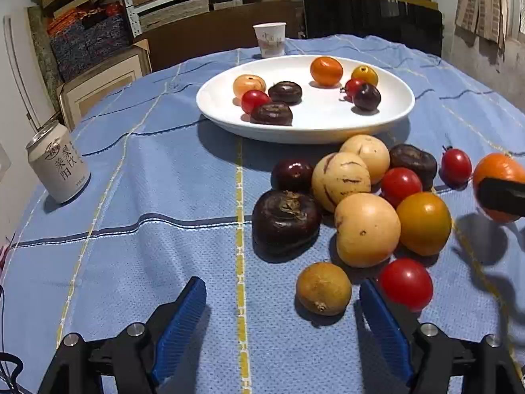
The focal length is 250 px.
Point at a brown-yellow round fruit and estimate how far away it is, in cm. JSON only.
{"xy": [324, 288], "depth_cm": 11.1}
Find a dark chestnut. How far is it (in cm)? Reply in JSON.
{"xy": [286, 220], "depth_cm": 14.2}
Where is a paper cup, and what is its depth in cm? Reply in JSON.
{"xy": [271, 34], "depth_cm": 41.9}
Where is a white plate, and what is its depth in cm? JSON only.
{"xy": [322, 119], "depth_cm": 24.2}
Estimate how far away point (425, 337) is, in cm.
6.5
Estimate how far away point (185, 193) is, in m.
0.195
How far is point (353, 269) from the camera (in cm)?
13.9
